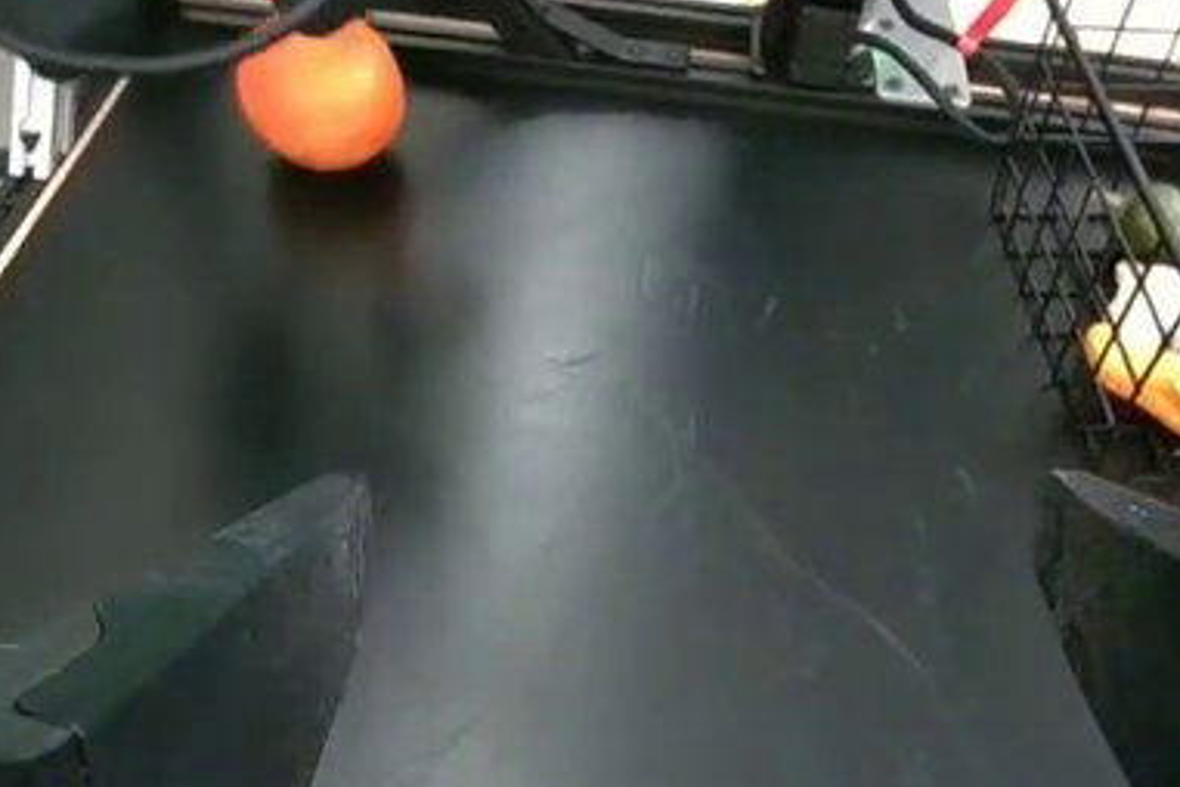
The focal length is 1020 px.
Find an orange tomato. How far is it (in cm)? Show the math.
Pixel: (323, 82)
Edge pixels: (257, 135), (396, 65)
Apparent size = sqrt((396 - 257)^2 + (135 - 65)^2) = 156 px
Real size: about 7.2 cm
Distance from the camera = focal length * real size / apparent size = 1020 * 7.2 / 156 = 47.1 cm
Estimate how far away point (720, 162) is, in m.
0.515
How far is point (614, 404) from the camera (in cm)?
41.8
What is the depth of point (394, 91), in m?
0.457
